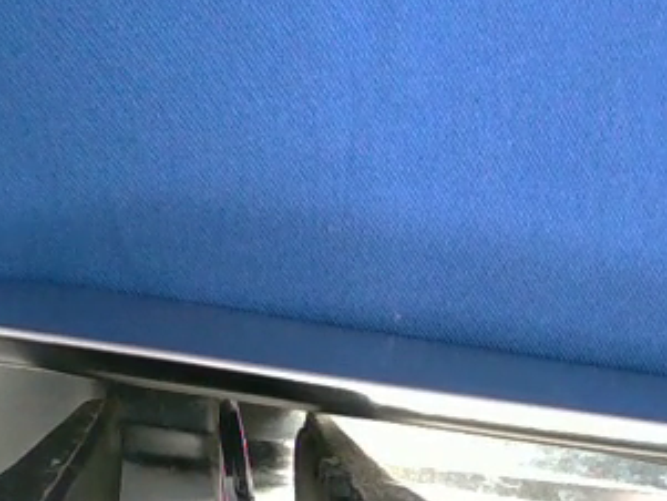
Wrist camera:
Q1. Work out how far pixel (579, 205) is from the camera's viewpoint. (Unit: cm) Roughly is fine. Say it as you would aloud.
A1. sixteen centimetres

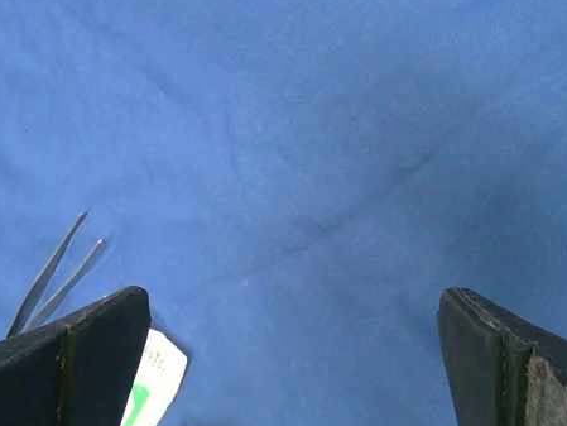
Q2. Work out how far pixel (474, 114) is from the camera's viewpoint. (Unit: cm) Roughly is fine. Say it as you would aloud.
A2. nineteen centimetres

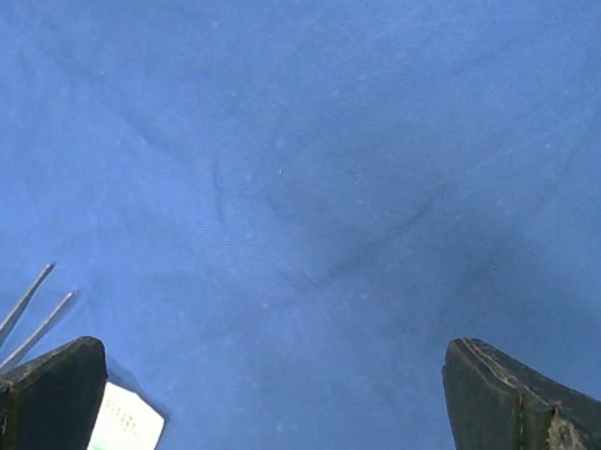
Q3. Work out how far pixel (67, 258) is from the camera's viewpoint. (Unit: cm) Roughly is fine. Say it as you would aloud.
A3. twenty-nine centimetres

